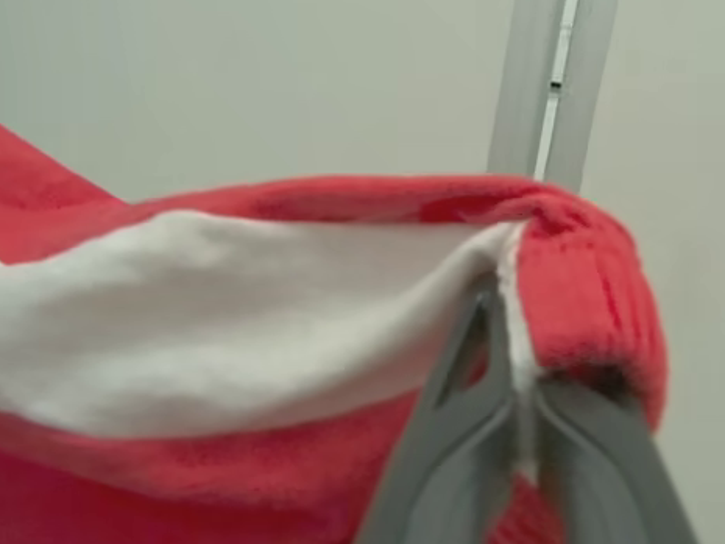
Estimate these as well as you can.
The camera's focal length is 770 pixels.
> Distance of the spot at (267, 77) from the lens? In cm, please. Round it.
69 cm
> Which object lies further away from the lens, the spot at (668, 242) or the spot at (298, 28)?
the spot at (298, 28)
> If you stretched a string from the spot at (490, 19) straight to the spot at (267, 77), how long would it be? In cm, please. Round it.
21 cm
> Camera distance of the spot at (587, 49)? In cm, please. Round it.
55 cm
> Please tell me the depth of the spot at (490, 19) as seen from the camera. In cm, please. Round it.
59 cm
> From where this photo was taken, how far away is the spot at (683, 250)? In cm, please. Round it.
53 cm
> i need the depth for the spot at (577, 41)
In cm, please. Round it.
56 cm
> how far apart the spot at (577, 41) and the spot at (668, 242)
In cm, please. Round it.
17 cm
